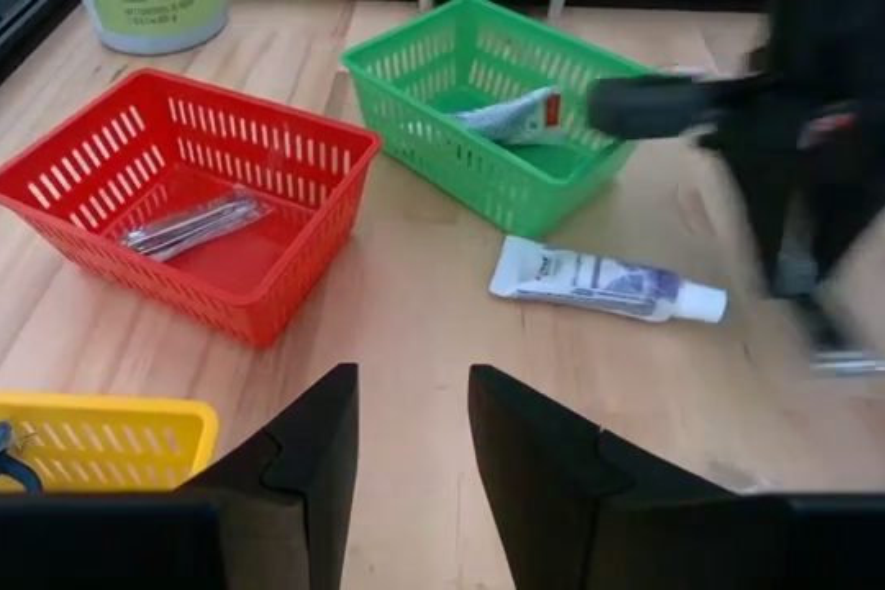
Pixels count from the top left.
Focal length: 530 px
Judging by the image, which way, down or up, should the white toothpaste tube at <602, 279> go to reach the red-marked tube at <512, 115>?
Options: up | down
up
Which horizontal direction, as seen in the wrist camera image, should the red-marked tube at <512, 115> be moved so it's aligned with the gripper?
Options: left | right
left
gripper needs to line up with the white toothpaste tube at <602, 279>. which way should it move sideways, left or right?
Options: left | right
right
